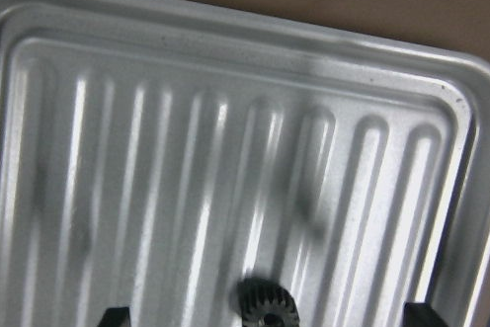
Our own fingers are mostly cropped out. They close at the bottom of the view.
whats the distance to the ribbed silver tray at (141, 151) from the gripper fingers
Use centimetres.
7.2 centimetres.
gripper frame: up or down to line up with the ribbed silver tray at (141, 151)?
Up.
